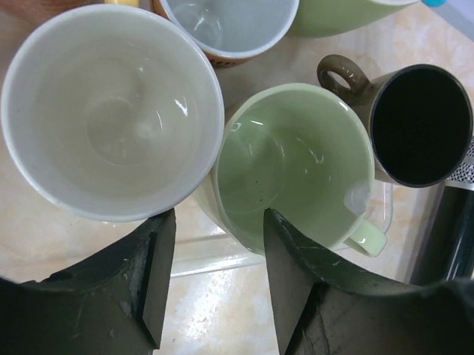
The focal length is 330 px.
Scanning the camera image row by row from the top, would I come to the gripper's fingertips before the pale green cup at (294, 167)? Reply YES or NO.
NO
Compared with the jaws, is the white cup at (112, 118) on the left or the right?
left
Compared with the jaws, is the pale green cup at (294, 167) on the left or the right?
right
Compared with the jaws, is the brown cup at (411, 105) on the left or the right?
right
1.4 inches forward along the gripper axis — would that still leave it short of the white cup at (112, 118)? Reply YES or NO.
YES
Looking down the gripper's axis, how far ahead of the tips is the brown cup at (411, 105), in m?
0.077 meters
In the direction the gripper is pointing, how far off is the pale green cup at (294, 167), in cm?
5.9 centimeters
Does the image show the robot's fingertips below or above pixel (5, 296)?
above
